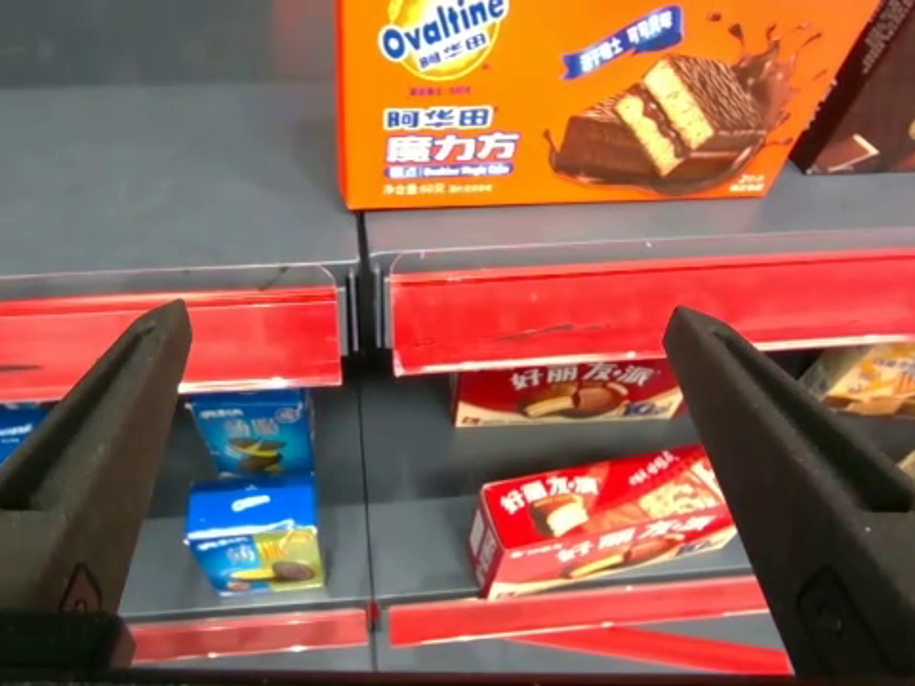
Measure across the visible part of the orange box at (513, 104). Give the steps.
Actual size ~ 17.3 cm
Edges: (340, 104), (818, 104)
Apparent size = 818 - 340 = 478 px
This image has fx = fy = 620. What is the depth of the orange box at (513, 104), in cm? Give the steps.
Distance from the camera = focal length * actual size / apparent size = 620 * 17.3 / 478 = 22.4 cm
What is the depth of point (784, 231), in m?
0.24
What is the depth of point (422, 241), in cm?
24.0
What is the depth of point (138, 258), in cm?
23.7
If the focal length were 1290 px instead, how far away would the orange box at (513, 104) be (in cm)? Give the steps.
Distance from the camera = focal length * actual size / apparent size = 1290 * 17.3 / 478 = 46.7 cm
